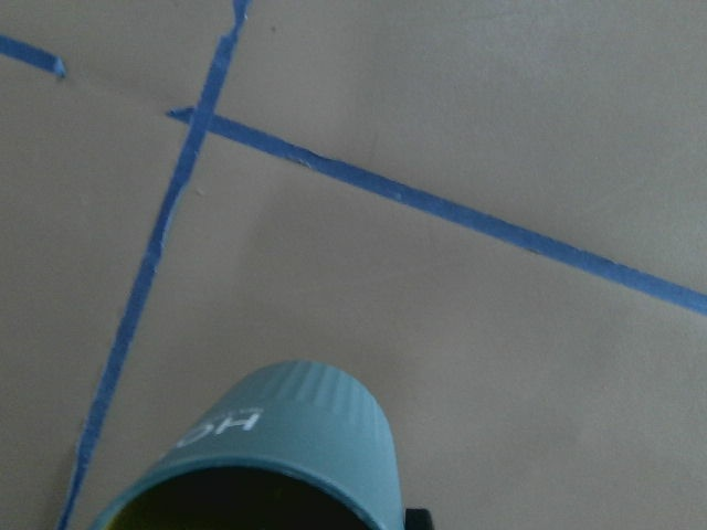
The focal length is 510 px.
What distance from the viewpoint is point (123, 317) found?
0.282 m

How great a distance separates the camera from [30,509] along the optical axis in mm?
288

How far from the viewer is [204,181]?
27.8 cm

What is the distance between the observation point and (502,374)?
27.4 centimetres

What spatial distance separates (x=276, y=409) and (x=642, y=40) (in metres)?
0.262

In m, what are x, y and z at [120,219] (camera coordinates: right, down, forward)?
(-0.128, -0.024, 0.281)

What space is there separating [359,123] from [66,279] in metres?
0.183

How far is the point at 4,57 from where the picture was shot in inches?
11.05

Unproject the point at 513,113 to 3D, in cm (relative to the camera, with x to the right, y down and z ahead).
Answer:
(8.3, -7.9, 26.9)

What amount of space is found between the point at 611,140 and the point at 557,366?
12.2 centimetres

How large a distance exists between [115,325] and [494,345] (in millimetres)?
208

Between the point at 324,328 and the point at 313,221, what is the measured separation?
0.192 ft

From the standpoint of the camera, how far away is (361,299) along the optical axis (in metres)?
0.276

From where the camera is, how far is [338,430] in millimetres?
139

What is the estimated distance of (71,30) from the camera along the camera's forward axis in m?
0.278

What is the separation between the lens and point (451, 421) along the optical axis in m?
0.277

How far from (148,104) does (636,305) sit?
283mm

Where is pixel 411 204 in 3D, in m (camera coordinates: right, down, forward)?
(0.030, -0.031, 0.273)
